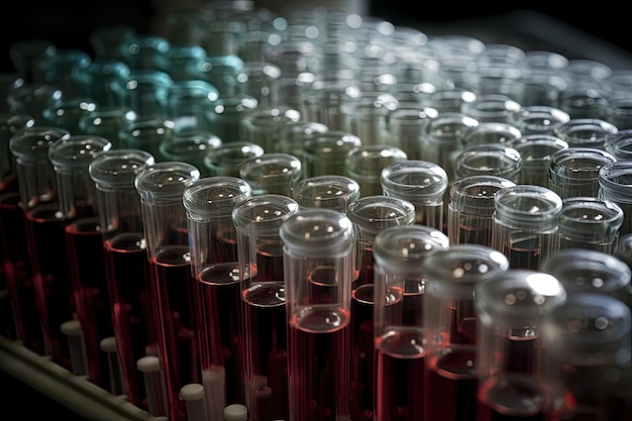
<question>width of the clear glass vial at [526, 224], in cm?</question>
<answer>1.7 cm</answer>
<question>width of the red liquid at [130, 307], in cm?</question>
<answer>1.2 cm</answer>
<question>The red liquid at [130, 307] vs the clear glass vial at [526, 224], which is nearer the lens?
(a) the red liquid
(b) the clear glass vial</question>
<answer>(b) the clear glass vial</answer>
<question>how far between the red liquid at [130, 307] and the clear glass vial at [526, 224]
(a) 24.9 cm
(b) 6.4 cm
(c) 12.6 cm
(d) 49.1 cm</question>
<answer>(c) 12.6 cm</answer>
